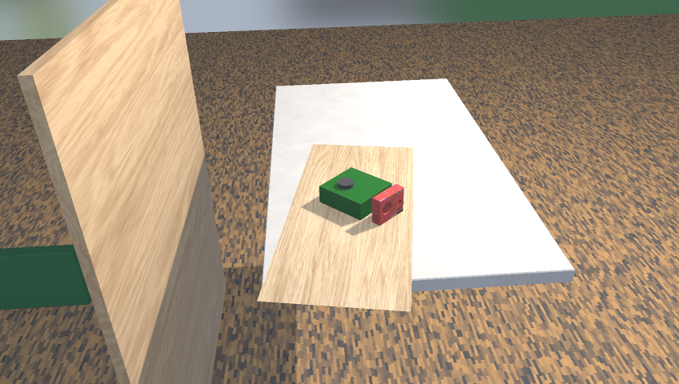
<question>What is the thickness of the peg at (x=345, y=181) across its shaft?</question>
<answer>1.3 inches</answer>
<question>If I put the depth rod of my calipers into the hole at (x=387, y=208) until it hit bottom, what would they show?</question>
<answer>0.2 inches</answer>
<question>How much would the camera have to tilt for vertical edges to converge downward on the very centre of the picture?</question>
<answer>59°</answer>
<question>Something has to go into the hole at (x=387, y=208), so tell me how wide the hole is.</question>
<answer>1.1 inches</answer>
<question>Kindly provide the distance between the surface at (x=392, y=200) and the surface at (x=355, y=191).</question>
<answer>3.3 inches</answer>
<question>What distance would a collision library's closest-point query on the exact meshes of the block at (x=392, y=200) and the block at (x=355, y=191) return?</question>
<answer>0.8 inches</answer>
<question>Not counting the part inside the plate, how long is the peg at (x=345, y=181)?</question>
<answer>0.4 inches</answer>
